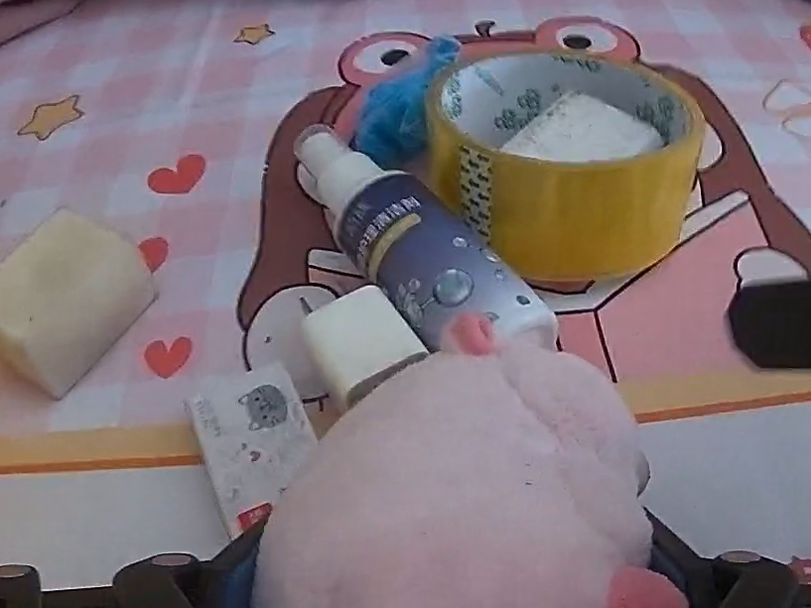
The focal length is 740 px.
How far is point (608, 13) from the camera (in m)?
0.352
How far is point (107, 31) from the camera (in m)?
0.361
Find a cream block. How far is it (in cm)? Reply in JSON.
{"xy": [63, 305], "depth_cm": 20.6}
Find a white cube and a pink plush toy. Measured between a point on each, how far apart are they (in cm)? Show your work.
White cube: at (360, 345), depth ≈ 19.9 cm
Pink plush toy: at (460, 534), depth ≈ 10.3 cm
Difference in the image plane ≈ 3.8 cm
Depth difference = 19.9 − 10.3 = 9.6 cm
Total distance = √(difference in the image plane² + depth difference²) = √(3.8² + 9.6²) = 10.3 cm
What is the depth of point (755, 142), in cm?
29.0
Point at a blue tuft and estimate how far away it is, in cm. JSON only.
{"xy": [400, 117], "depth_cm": 26.5}
